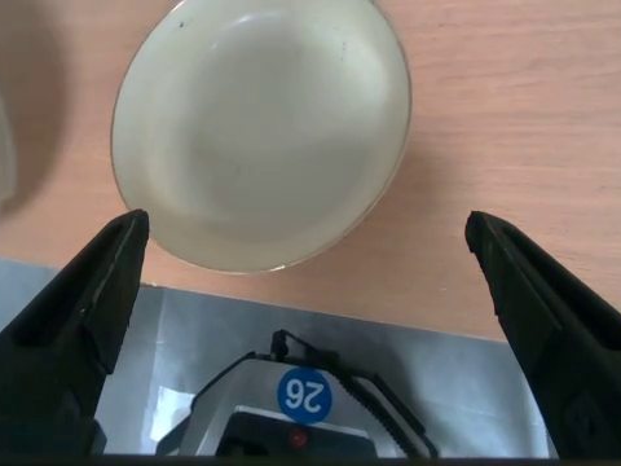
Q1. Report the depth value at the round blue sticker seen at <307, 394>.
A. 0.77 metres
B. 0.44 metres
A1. A.

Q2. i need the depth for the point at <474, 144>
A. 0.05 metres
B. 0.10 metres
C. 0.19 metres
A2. C.

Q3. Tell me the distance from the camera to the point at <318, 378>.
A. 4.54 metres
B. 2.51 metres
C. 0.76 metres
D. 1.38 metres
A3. C.

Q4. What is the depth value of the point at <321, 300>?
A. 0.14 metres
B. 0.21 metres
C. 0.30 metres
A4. B.

